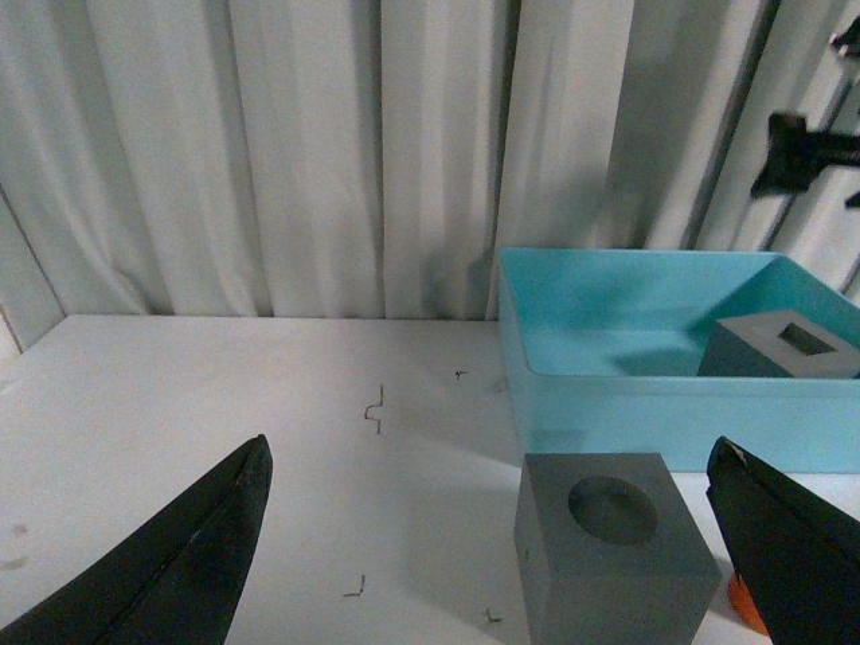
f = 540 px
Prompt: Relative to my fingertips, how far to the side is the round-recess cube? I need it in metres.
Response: Roughly 0.089 m to the right for the round-recess cube.

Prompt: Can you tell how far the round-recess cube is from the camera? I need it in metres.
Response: 0.286 m, roughly.

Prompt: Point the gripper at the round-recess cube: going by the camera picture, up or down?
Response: Nudge it down.

